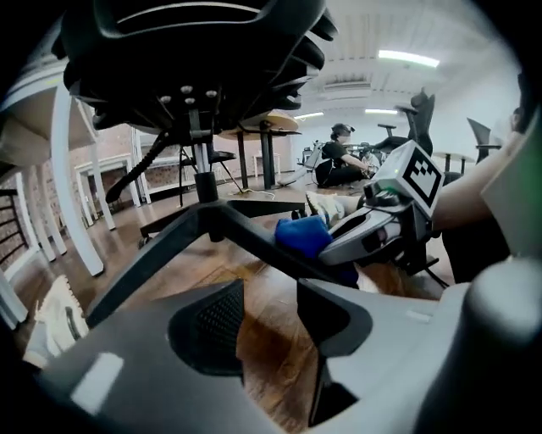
Depth estimate for the spot at (244, 180), please.
about 166.0cm
Judging from the image, how far is the spot at (378, 197) from the spot at (226, 306)?
about 20.6cm
what is distance of the spot at (168, 177) to the camera
about 205.3cm
distance camera the spot at (378, 197)
about 14.0cm
Could you work out the distance between the spot at (180, 196) and the spot at (244, 180)?
about 85.0cm
